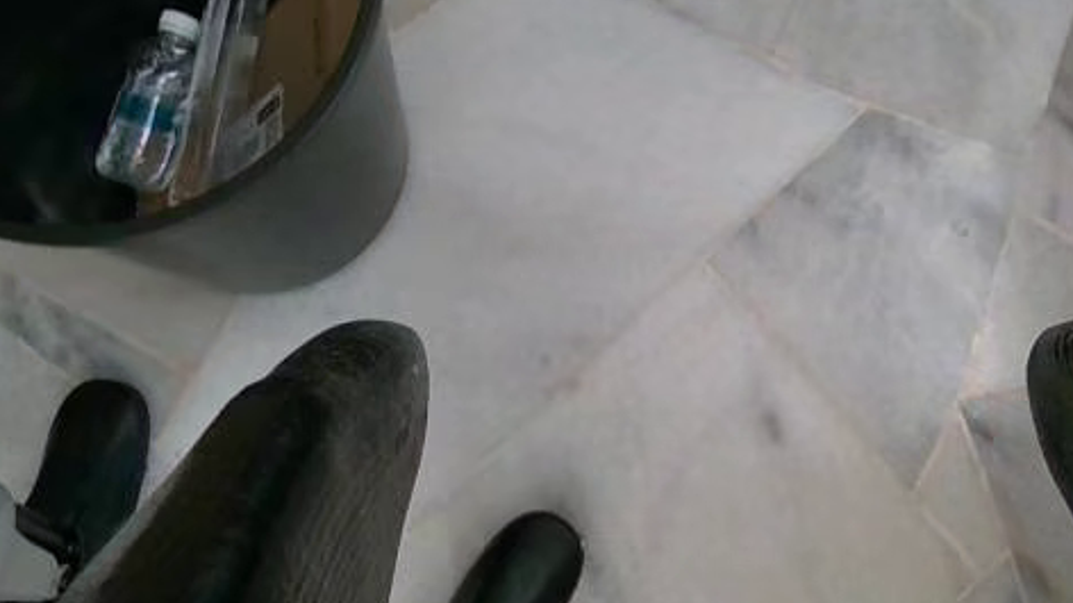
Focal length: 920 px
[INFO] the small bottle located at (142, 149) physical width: 4.8cm
